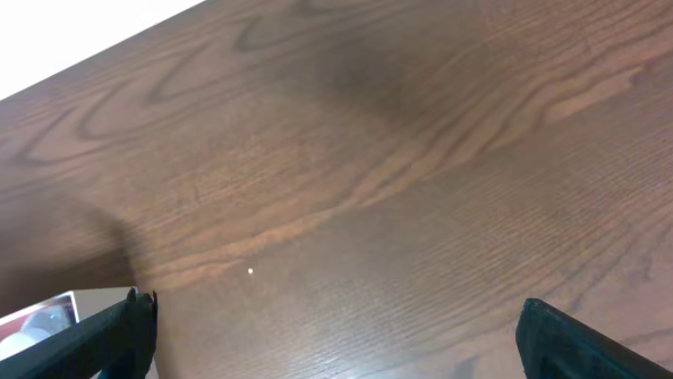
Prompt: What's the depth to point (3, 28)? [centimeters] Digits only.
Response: 43.0

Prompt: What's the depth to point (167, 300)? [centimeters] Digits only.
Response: 41.5

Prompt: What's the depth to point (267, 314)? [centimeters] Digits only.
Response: 39.6

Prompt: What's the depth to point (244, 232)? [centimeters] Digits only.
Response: 42.0

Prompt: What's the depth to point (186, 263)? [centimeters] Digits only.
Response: 42.1

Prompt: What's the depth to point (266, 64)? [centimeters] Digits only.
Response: 46.3

